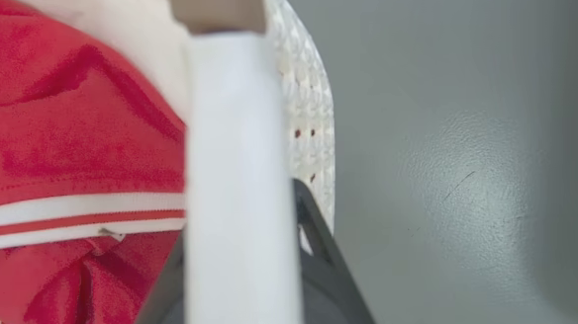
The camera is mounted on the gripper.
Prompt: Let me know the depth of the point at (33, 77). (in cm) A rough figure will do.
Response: 14 centimeters

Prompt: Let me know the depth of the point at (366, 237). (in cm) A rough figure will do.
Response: 35 centimeters

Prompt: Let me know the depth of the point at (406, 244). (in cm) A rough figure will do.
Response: 34 centimeters

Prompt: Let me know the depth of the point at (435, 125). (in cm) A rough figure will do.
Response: 32 centimeters

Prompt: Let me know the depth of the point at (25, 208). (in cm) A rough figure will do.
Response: 13 centimeters

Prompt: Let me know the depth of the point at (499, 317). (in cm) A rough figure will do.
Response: 34 centimeters

